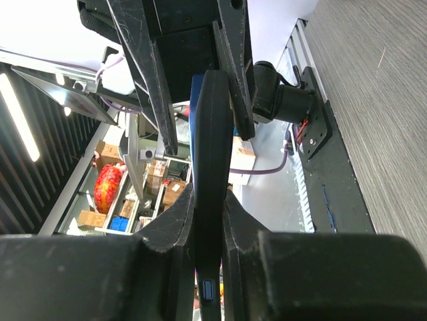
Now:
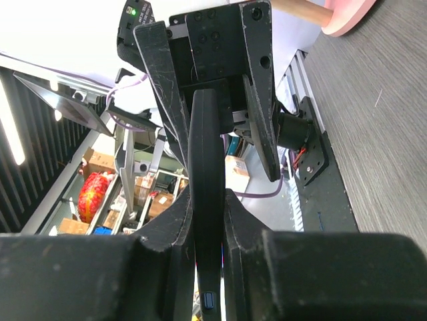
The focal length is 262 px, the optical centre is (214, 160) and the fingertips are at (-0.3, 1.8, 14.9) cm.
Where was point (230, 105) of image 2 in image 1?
[212, 61]
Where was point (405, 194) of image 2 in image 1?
[411, 157]
